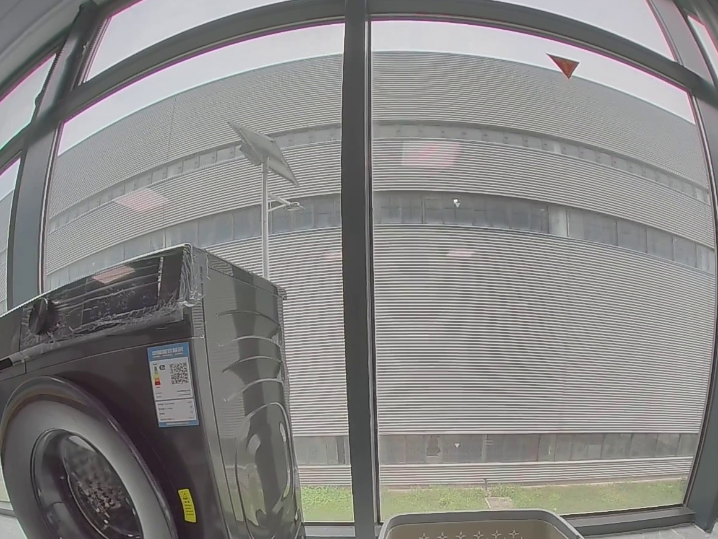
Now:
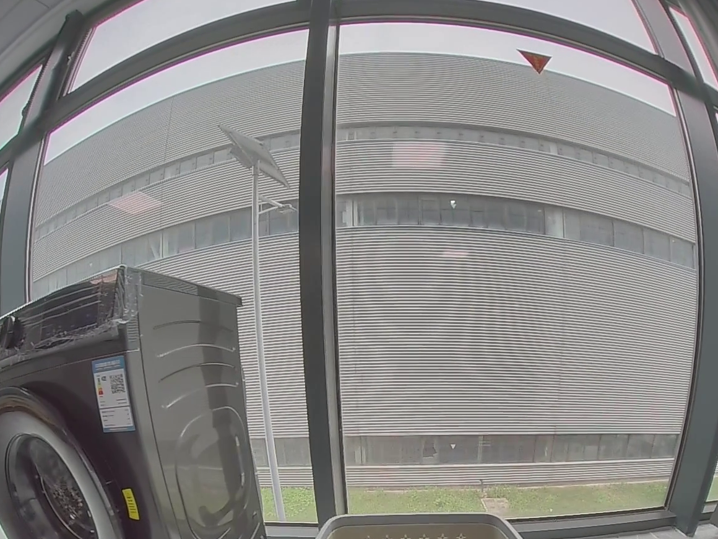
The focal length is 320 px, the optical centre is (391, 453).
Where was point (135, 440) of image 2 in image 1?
[196, 436]
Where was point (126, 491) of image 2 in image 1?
[183, 491]
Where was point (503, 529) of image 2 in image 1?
[556, 524]
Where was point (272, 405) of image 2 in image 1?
[306, 402]
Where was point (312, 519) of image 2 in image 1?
[337, 518]
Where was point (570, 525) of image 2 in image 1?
[596, 522]
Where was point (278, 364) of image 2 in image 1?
[313, 361]
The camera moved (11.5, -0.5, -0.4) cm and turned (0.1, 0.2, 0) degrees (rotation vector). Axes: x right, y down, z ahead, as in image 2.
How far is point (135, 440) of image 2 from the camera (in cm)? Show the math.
Match in image 1: (196, 436)
Lens distortion: too large to triangulate
Depth ~ 39.3 cm
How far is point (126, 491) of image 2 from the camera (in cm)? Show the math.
Match in image 1: (183, 491)
Lens distortion: too large to triangulate
Depth ~ 41.8 cm
